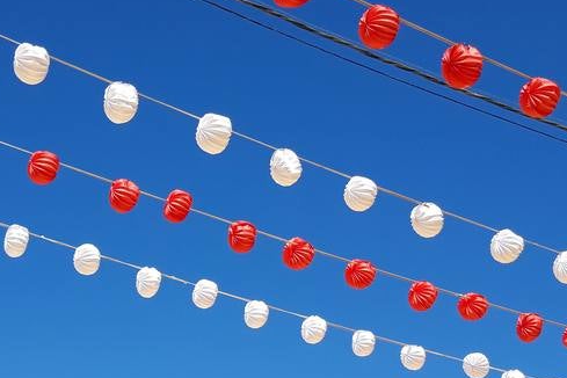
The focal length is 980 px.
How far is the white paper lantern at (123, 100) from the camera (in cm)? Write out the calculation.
Edges: (121, 81), (121, 124)
Real size ≈ 31.9 cm
Size in pixels = 124 - 81 = 43 px
Depth = focal length · real size / size in pixels = 980 · 31.9 / 43 = 727.0 cm
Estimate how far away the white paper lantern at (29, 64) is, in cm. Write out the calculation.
Edges: (31, 43), (31, 85)
Real size ≈ 29.8 cm
Size in pixels = 85 - 43 = 42 px
Depth = focal length · real size / size in pixels = 980 · 29.8 / 42 = 695.3 cm
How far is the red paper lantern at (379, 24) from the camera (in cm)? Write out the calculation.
Edges: (379, 4), (379, 50)
Real size ≈ 31.6 cm
Size in pixels = 50 - 4 = 46 px
Depth = focal length · real size / size in pixels = 980 · 31.6 / 46 = 673.2 cm
